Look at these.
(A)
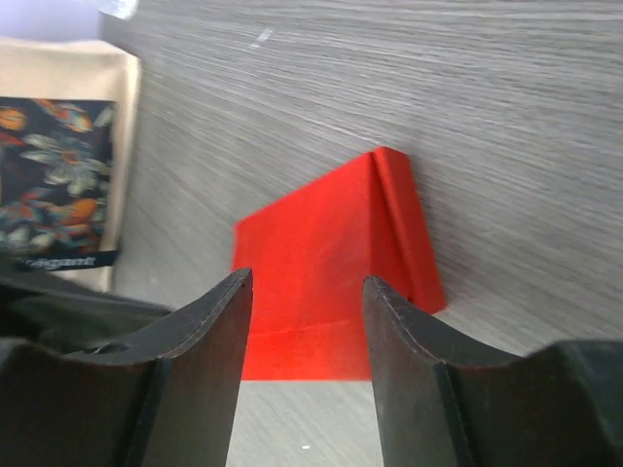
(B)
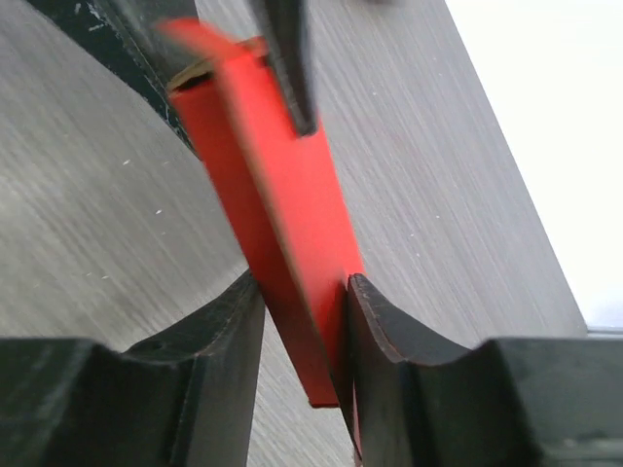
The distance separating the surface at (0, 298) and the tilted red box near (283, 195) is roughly 0.165 m.
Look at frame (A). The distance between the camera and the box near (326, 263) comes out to 0.179 m.
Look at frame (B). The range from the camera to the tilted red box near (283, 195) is 0.108 m.
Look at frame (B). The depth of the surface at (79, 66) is 0.218 m.
